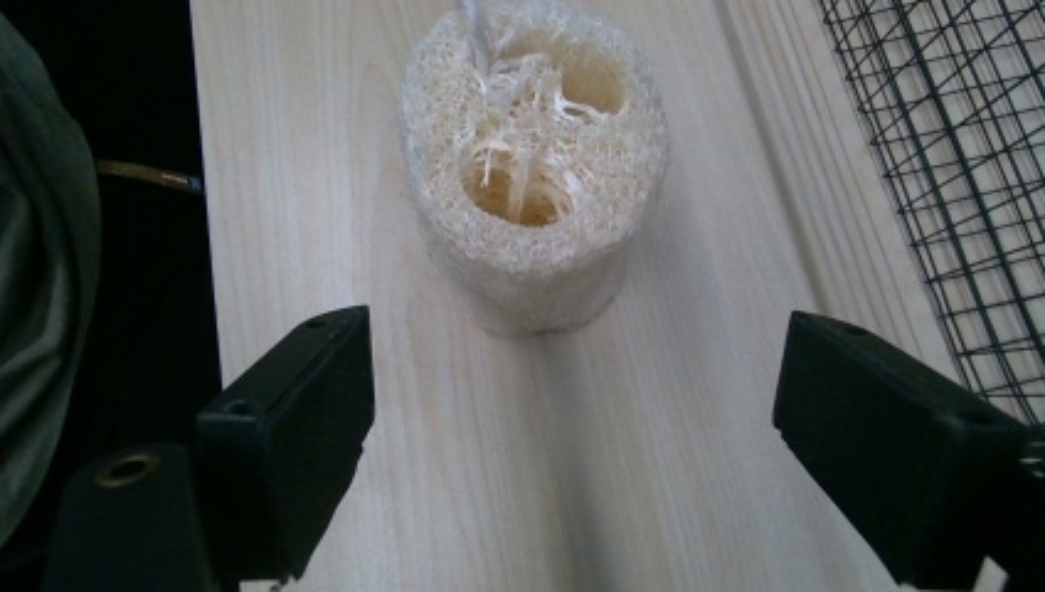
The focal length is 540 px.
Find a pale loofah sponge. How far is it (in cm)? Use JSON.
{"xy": [536, 131], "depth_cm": 11.4}
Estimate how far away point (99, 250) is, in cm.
27.9
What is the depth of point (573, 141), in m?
0.12
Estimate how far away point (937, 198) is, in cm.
19.0
